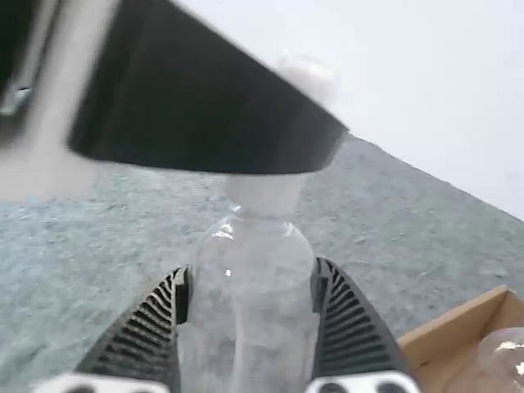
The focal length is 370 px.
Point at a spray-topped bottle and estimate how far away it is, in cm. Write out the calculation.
Pixel: (248, 336)
Edge pixels: (192, 283), (309, 283)
Size in the image = 309 - 192 = 117 px
Physical size ~ 3.7 cm
Depth = focal length * physical size / size in the image = 370 * 3.7 / 117 = 11.7 cm
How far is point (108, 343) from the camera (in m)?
0.087
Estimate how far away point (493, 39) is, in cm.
35.8
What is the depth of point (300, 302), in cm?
11.9
